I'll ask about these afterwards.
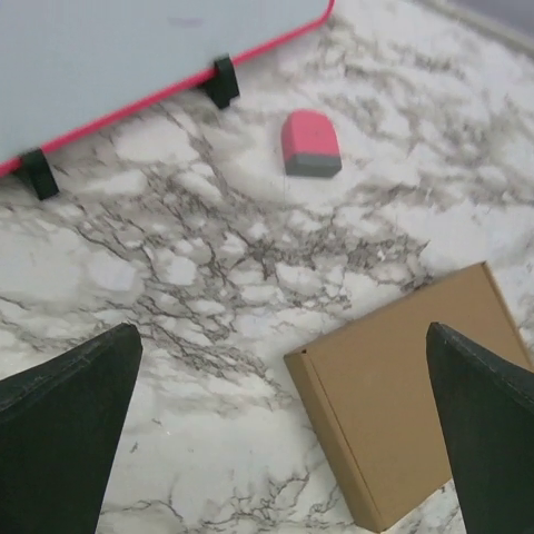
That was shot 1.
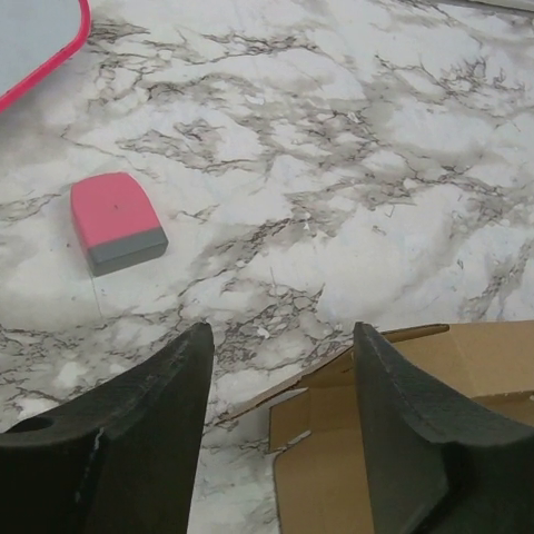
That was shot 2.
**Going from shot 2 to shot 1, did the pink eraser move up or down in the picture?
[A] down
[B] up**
[B]

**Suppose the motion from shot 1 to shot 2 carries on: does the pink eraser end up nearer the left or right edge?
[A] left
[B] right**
[A]

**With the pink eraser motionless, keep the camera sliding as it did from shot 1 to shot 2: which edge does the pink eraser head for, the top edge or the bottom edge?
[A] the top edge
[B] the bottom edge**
[B]

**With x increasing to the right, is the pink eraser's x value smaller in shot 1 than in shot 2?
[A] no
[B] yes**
[A]

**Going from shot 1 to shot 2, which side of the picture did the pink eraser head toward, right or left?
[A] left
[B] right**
[A]

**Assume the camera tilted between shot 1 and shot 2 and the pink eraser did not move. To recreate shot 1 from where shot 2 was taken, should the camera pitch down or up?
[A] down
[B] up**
[A]

